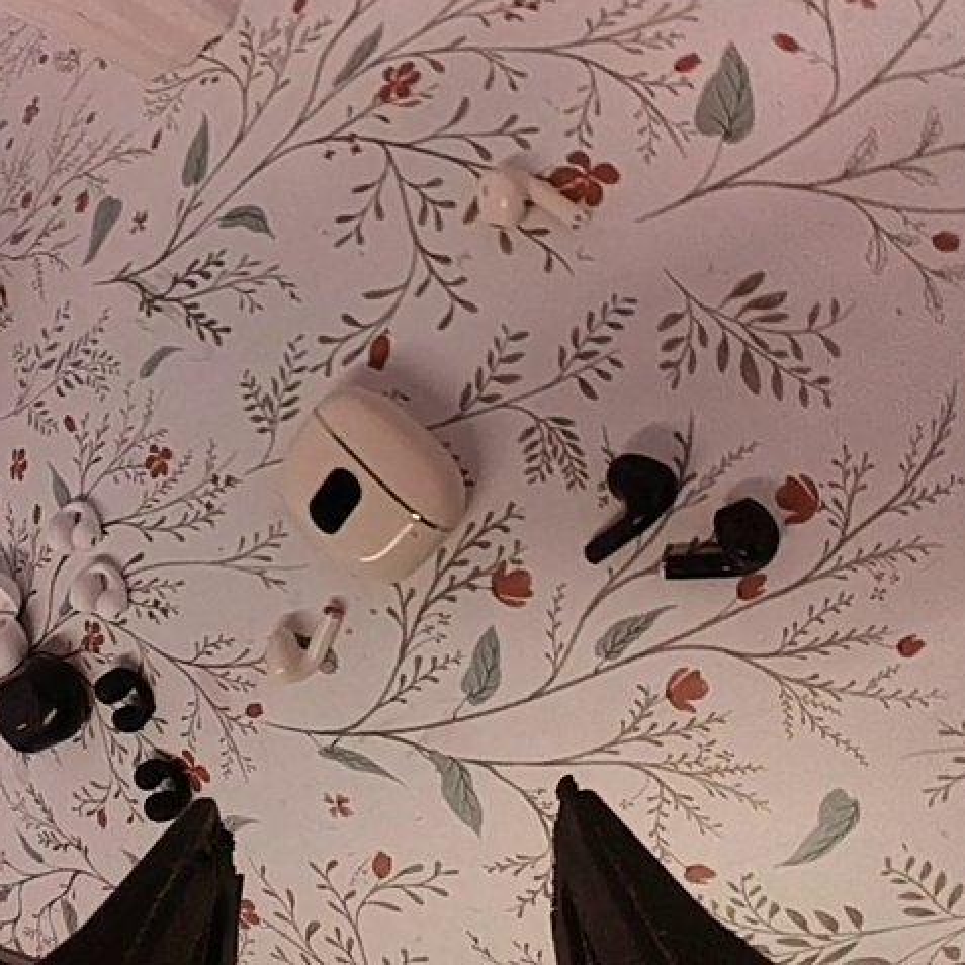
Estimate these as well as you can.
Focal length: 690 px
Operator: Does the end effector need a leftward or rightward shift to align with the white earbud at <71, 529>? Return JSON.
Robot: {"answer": "left"}
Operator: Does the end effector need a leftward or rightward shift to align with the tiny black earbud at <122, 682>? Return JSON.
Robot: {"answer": "left"}
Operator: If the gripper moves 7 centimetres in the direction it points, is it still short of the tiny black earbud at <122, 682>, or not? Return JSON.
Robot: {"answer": true}
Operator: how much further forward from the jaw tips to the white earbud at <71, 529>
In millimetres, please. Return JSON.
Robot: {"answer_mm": 170}
